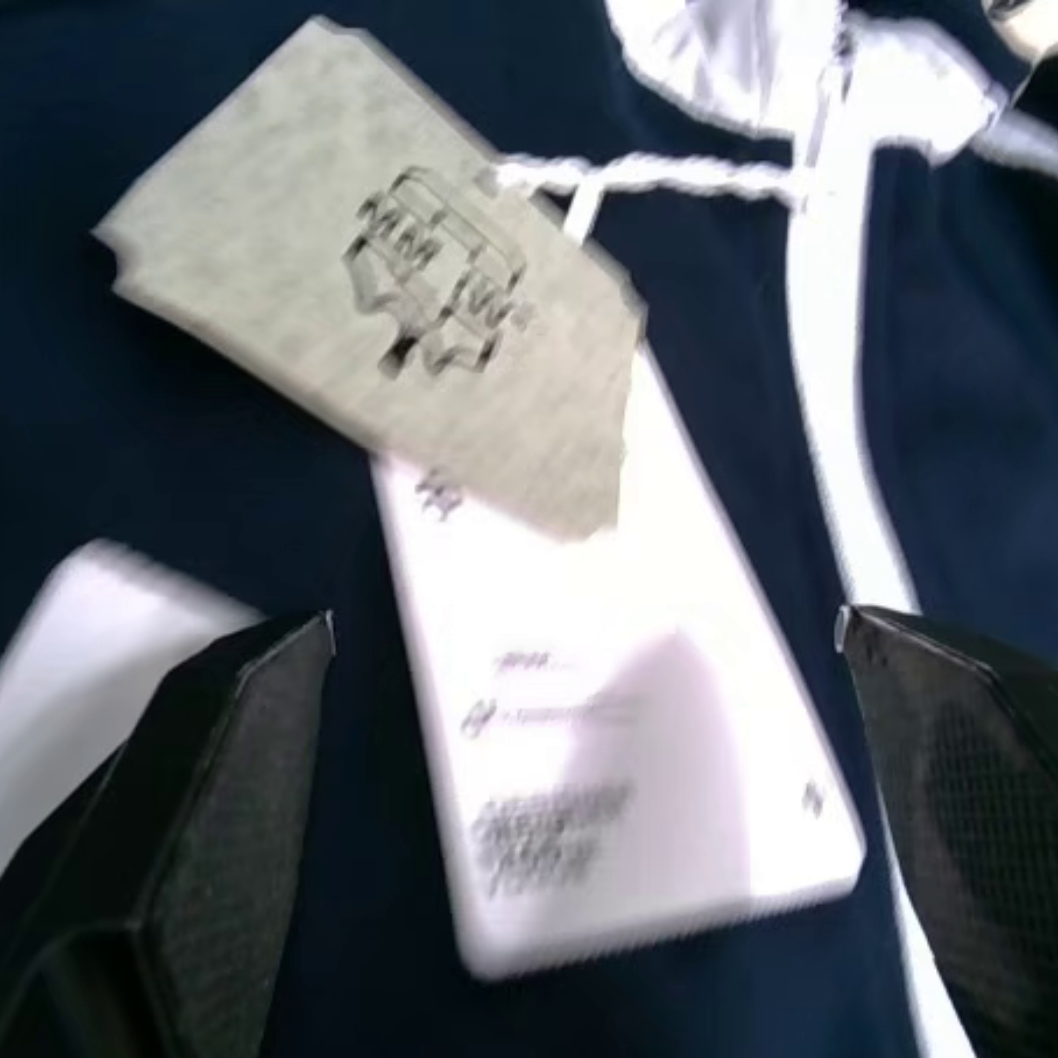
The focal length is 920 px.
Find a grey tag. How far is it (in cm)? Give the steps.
Pixel: (327, 231)
Edge pixels: (193, 133), (623, 401)
Apparent size = √((623 − 193)² + (401 − 133)²) = 507 px
Real size ≈ 6.5 cm
Depth = focal length × real size ÷ apparent size = 920 × 6.5 ÷ 507 = 11.8 cm
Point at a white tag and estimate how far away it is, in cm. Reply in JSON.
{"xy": [637, 786], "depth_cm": 10.4}
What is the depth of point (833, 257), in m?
0.18
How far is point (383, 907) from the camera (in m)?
0.09
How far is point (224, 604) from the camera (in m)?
0.10
